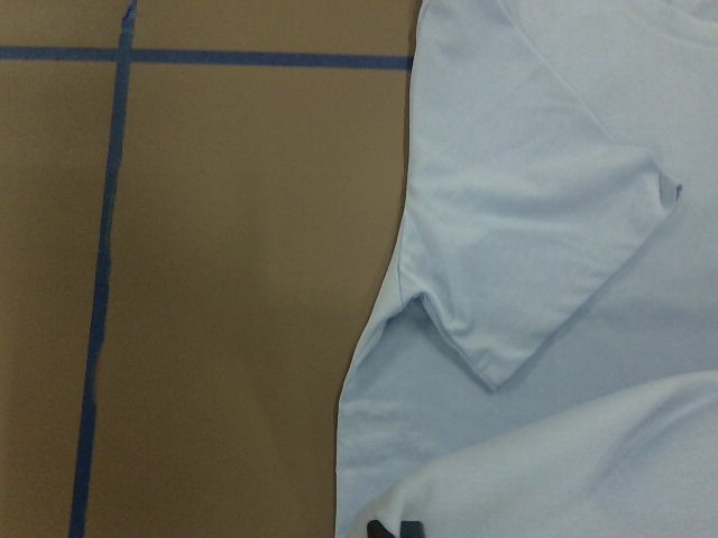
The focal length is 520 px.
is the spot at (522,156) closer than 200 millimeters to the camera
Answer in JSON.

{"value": false}

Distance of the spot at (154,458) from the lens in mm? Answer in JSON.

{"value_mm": 332}

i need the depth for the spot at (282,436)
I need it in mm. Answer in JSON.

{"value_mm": 333}

